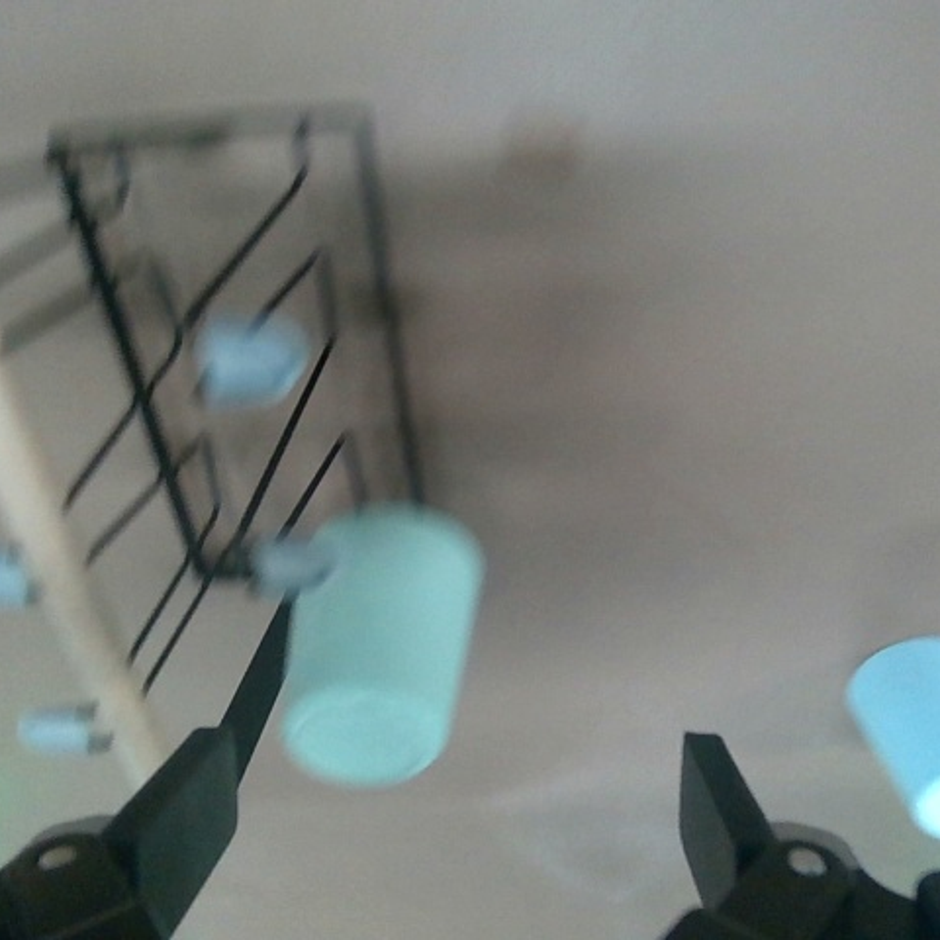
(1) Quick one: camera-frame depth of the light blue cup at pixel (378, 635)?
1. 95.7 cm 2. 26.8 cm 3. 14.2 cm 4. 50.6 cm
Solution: 2. 26.8 cm
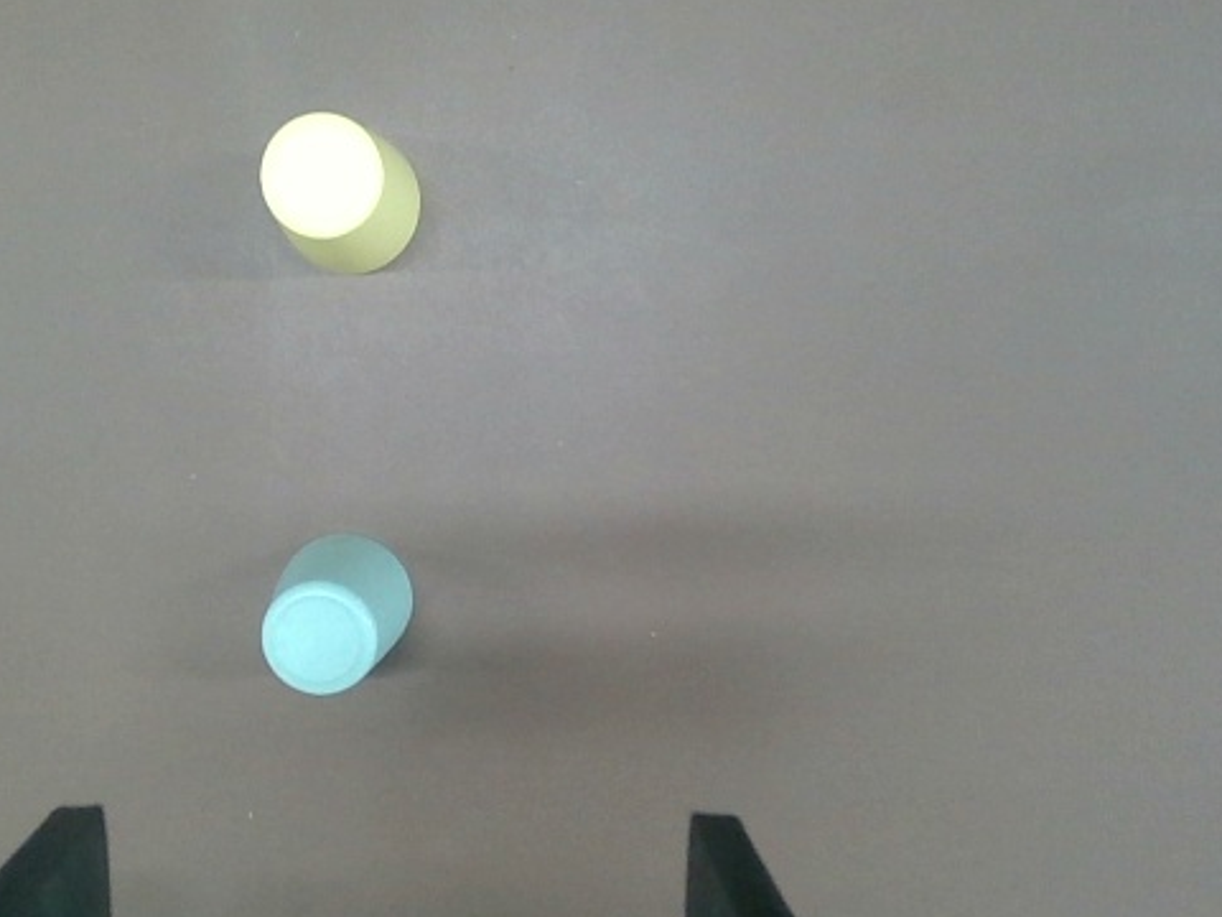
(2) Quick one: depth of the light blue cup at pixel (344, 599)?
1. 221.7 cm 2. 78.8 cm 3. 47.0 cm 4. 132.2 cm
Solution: 3. 47.0 cm
